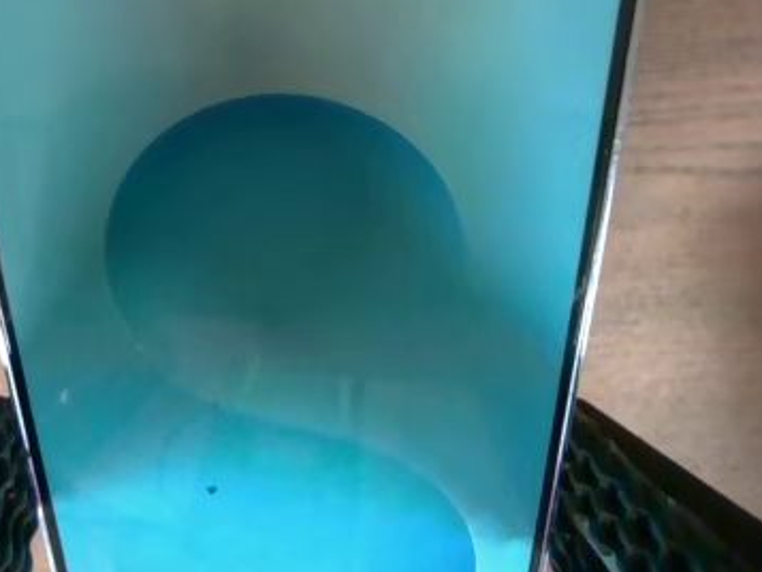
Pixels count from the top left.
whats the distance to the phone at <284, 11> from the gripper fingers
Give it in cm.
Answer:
5.8
